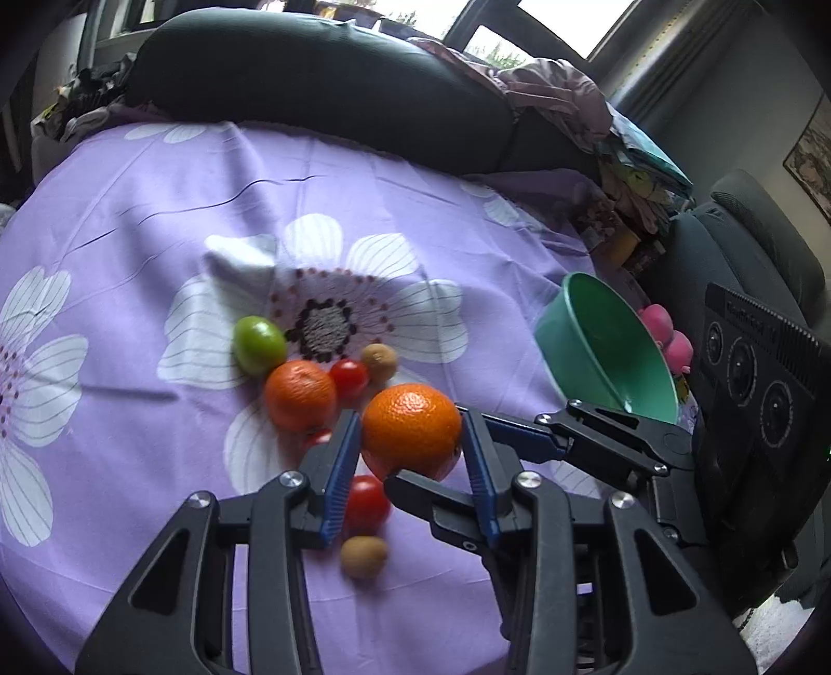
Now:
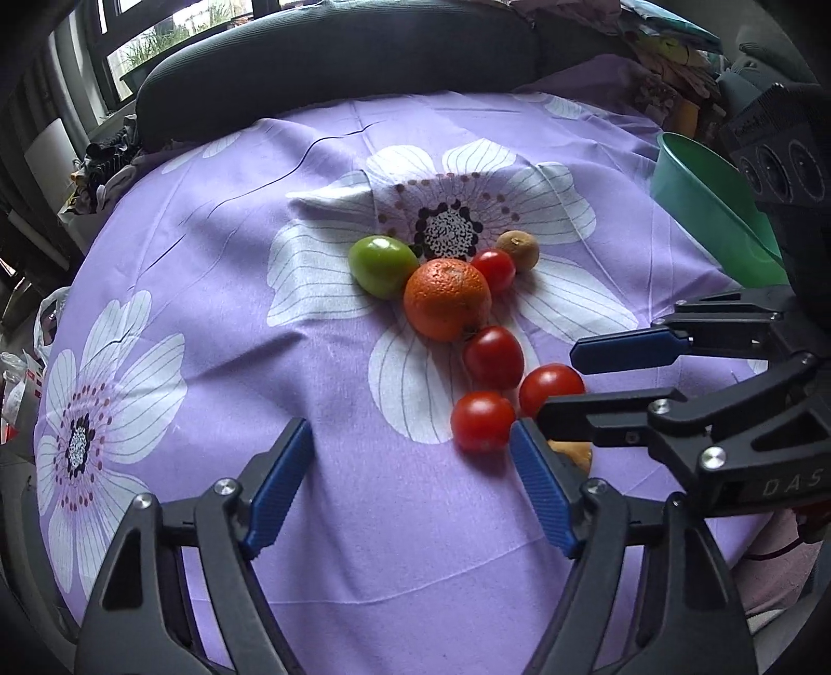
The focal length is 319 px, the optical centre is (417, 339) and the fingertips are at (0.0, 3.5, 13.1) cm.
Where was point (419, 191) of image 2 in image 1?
[314, 281]
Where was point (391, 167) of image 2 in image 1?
[304, 243]
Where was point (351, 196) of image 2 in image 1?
[256, 266]
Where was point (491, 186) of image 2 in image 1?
[379, 293]
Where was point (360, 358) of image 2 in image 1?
[221, 428]
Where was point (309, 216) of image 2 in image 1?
[216, 273]
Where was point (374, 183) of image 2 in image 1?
[280, 260]
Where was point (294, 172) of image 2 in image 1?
[227, 204]
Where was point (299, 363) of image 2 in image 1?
[174, 422]
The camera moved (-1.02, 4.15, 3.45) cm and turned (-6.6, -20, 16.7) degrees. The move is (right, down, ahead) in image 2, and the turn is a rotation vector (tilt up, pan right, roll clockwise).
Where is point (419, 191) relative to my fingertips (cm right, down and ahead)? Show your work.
Match in image 1: (314, 281)
Lens distortion: too large to triangulate
Estimated depth ~ 19.3 cm
Right of the camera ~ 0.1 cm
Down from the camera ~ -9.7 cm
Offset = (right, down, depth) - fingertips = (0.1, -9.7, 19.3) - (0.0, 3.5, 13.1) = (0.1, -13.2, 6.2) cm
If I closed now, would that point be between the fingertips? no
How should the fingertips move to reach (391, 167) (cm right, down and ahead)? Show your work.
Match in image 1: (304, 243)
Lens distortion: too large to triangulate
Estimated depth ~ 21.4 cm
Right of the camera ~ -1.9 cm
Down from the camera ~ -12.9 cm
Offset = (right, down, depth) - fingertips = (-1.9, -12.9, 21.4) - (0.0, 3.5, 13.1) = (-1.9, -16.4, 8.3) cm
If I closed now, would that point be between the fingertips? no
